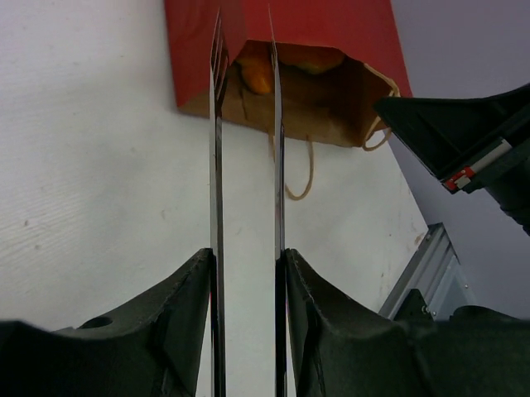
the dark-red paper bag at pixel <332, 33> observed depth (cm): 30.1
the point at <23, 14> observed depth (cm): 25.9
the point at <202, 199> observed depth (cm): 32.4
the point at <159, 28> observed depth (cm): 34.0
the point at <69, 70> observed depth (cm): 27.1
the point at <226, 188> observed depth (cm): 34.7
